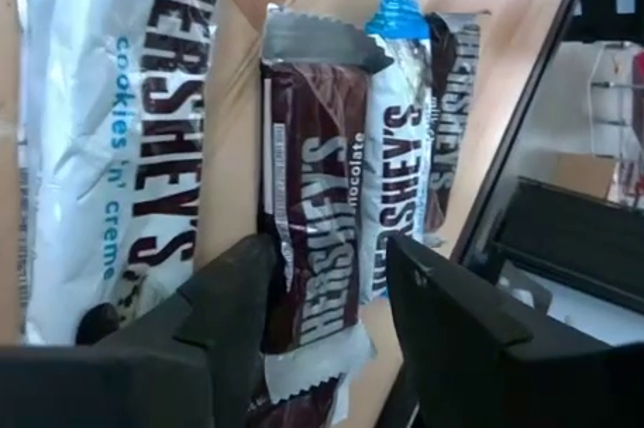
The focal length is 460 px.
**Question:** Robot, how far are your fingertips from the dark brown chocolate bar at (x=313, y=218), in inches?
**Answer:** 0.4 in.

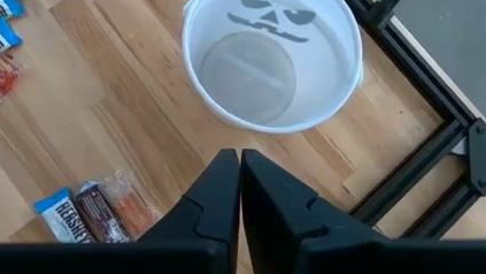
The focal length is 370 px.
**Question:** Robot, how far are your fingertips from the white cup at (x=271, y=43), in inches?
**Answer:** 12.9 in.

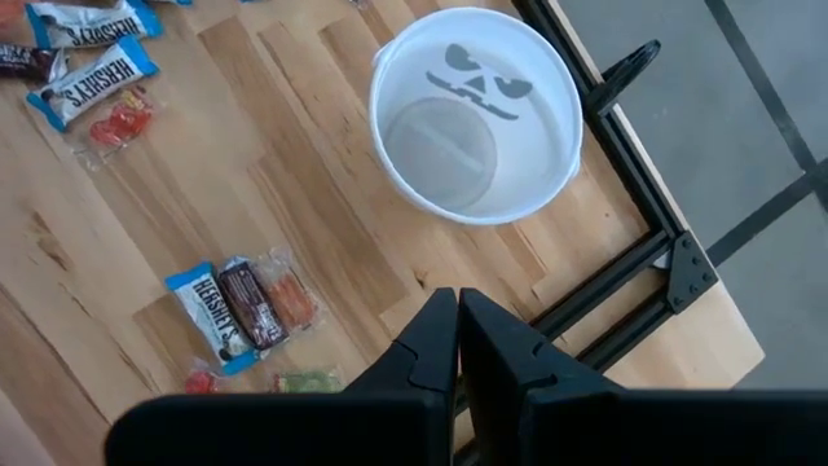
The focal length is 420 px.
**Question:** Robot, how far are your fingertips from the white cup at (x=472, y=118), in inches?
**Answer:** 12.4 in.

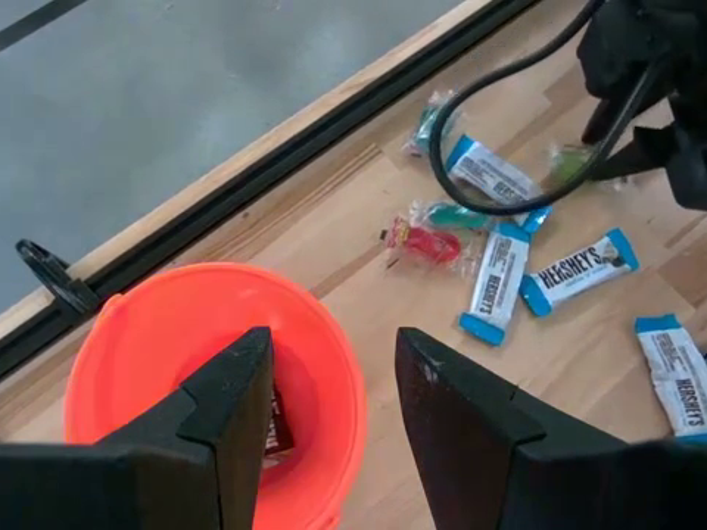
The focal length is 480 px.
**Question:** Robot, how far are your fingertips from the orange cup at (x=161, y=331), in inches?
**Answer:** 7.1 in.

